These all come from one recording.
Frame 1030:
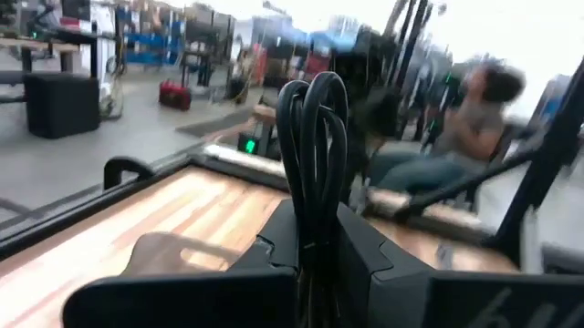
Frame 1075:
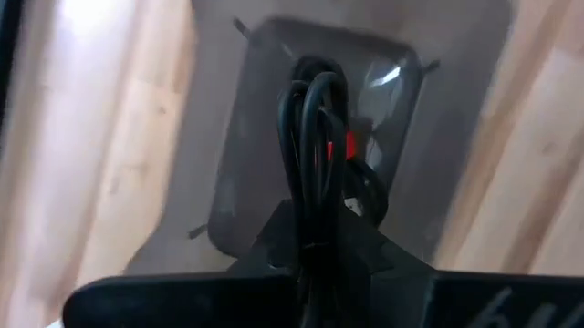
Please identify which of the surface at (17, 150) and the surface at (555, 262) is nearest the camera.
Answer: the surface at (555, 262)
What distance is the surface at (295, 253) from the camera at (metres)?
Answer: 0.07 m
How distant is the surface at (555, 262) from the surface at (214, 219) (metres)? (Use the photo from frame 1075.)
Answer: 0.23 m
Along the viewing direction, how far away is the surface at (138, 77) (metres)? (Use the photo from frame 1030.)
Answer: 5.25 m
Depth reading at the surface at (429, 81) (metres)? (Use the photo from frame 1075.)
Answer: 0.18 m
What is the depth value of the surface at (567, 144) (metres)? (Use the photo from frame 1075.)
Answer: 0.18 m
